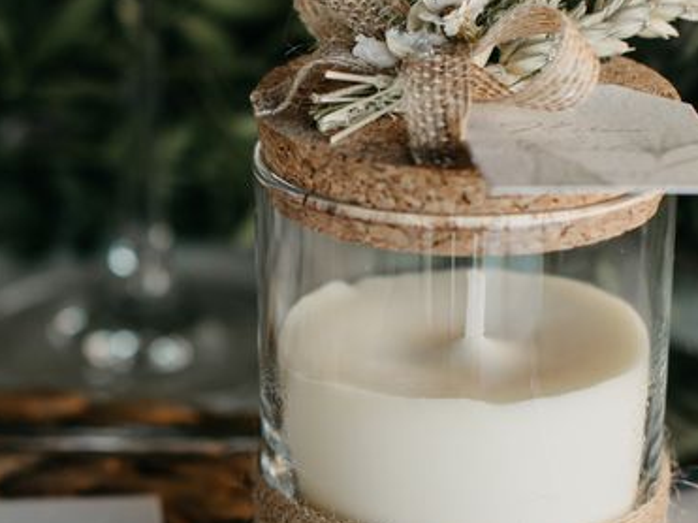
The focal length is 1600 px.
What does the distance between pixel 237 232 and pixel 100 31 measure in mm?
116

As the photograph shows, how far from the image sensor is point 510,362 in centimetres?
37

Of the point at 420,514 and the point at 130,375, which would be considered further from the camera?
the point at 130,375

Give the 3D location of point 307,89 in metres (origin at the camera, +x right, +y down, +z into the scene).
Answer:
(-0.01, -0.04, 0.37)

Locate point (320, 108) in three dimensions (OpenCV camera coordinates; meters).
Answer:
(-0.01, -0.03, 0.35)

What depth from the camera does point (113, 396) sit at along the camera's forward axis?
0.61 m

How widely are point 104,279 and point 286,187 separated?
0.37m

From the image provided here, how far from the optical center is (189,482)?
1.65 feet

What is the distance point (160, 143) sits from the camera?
0.72 m

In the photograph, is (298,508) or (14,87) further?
(14,87)

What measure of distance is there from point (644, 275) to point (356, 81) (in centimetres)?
9

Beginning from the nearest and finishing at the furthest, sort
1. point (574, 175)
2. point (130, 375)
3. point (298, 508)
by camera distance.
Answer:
point (574, 175) < point (298, 508) < point (130, 375)

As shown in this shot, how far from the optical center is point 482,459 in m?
0.36

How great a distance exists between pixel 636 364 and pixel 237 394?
0.27 meters

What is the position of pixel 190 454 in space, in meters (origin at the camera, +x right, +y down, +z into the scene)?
(-0.05, 0.06, 0.52)

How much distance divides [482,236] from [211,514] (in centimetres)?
17

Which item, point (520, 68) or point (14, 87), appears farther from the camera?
point (14, 87)

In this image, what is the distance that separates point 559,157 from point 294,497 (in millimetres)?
116

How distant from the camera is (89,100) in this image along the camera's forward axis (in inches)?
29.3

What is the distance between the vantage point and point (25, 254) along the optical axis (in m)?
0.74

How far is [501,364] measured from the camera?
367 millimetres

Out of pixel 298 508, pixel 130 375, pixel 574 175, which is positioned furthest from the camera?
pixel 130 375

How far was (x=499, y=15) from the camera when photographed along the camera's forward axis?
357 mm
